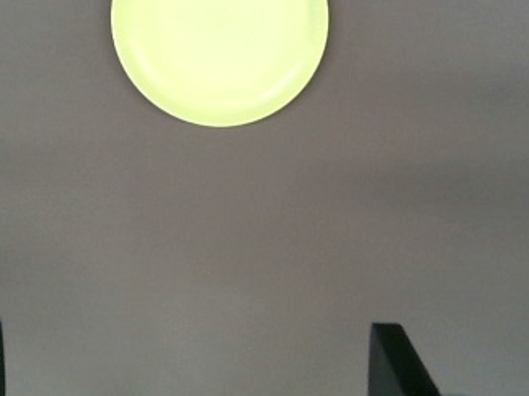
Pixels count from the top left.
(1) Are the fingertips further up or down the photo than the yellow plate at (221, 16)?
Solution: down
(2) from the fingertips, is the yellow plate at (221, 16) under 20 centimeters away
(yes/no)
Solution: no
